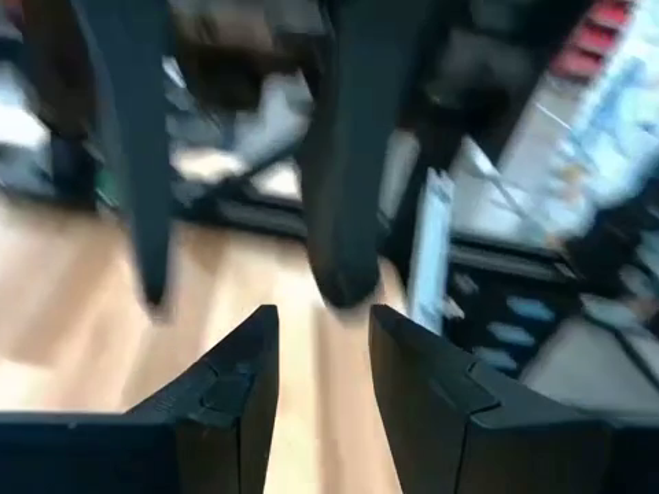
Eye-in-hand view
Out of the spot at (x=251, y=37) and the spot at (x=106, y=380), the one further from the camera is the spot at (x=106, y=380).
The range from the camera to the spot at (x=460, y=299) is 0.530 m.
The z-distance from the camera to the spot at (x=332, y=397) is 0.335 m.
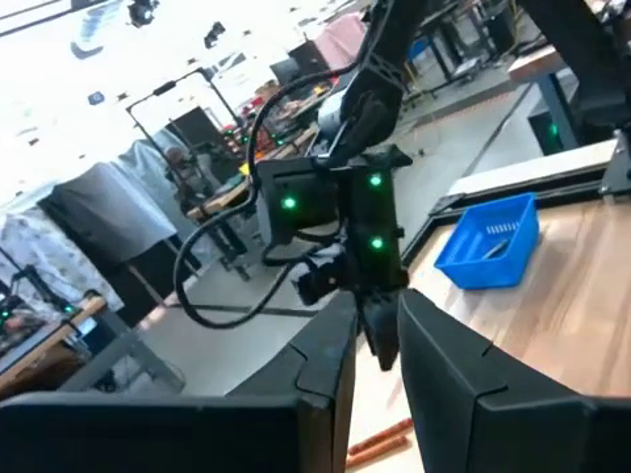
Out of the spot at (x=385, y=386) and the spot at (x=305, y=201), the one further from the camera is the spot at (x=385, y=386).
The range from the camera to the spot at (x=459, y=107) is 4.805 m.
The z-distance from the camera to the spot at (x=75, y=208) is 4.275 m.
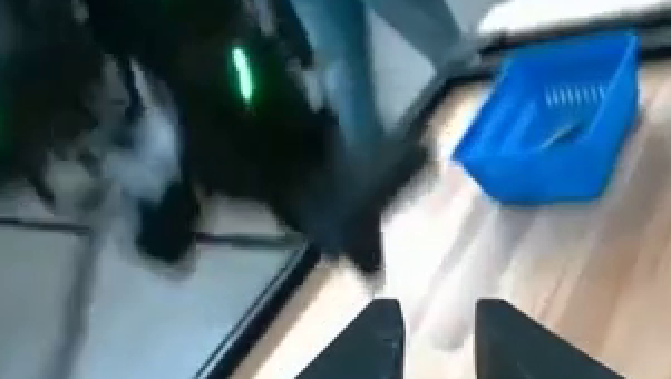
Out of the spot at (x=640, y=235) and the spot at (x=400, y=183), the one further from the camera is the spot at (x=640, y=235).
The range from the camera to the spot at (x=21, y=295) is 3.243 m.
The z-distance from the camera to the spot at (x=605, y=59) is 0.586 m.
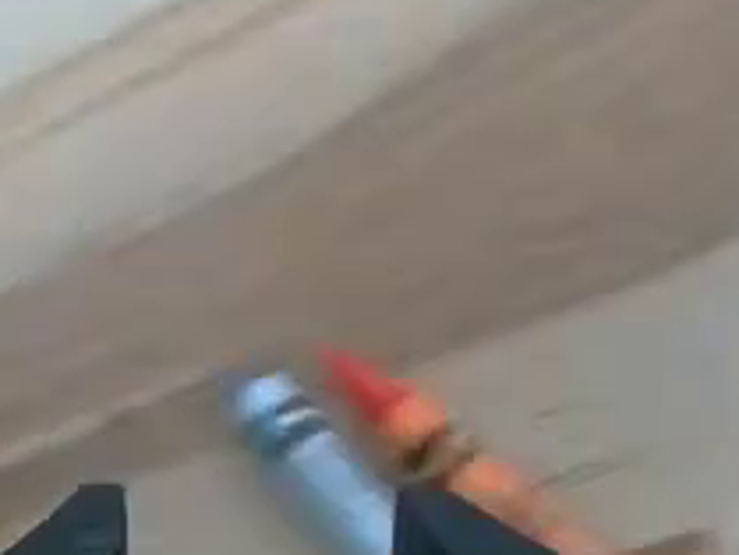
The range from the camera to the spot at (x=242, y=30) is 0.174 m.
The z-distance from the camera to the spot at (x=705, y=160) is 0.157 m.
